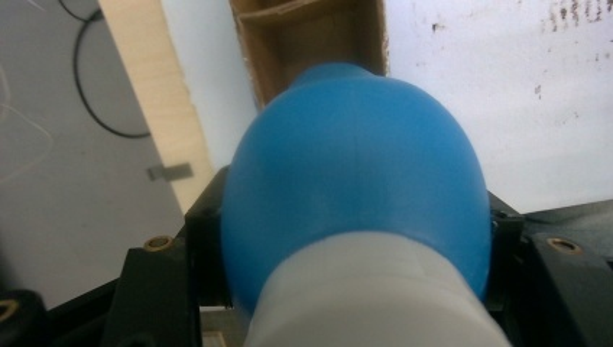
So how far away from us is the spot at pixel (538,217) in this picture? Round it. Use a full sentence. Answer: The spot at pixel (538,217) appears at a camera distance of 52 cm.
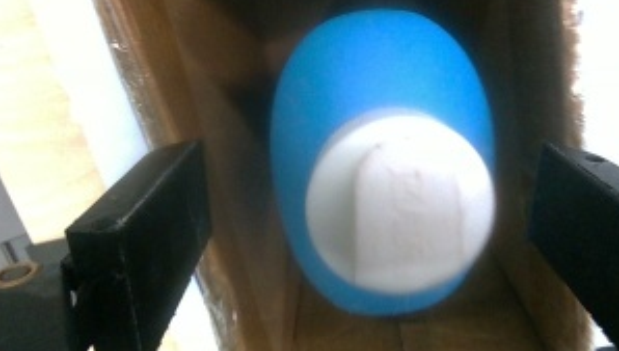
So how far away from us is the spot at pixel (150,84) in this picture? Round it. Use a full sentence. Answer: The spot at pixel (150,84) appears at a camera distance of 10 cm.
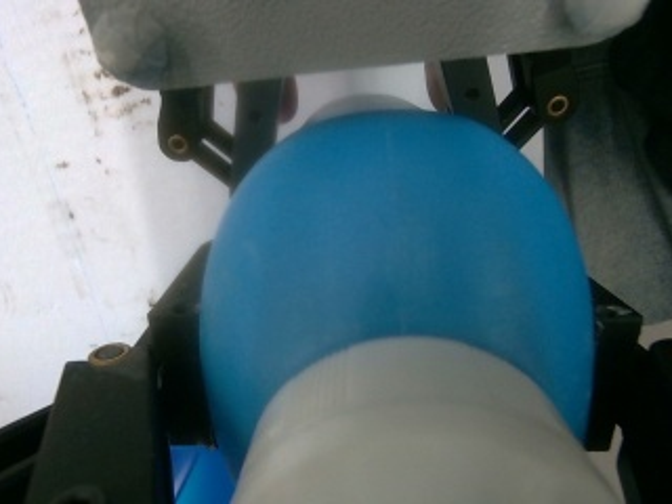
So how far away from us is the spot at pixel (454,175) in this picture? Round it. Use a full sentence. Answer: The spot at pixel (454,175) appears at a camera distance of 7 cm.
